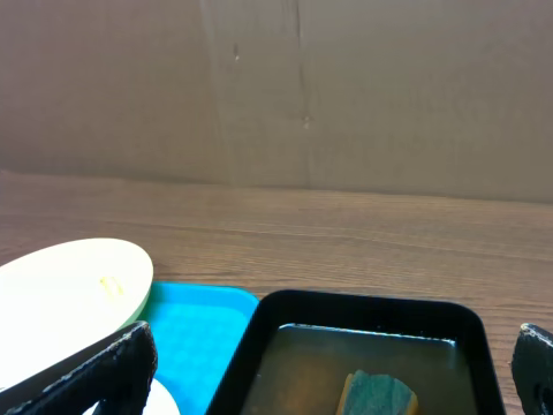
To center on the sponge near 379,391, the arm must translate right.
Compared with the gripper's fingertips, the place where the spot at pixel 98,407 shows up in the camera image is lower.
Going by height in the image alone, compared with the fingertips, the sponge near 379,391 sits lower.
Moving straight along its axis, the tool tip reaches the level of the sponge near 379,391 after 12cm.
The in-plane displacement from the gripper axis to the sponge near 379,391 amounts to 3cm to the right and 16cm down.
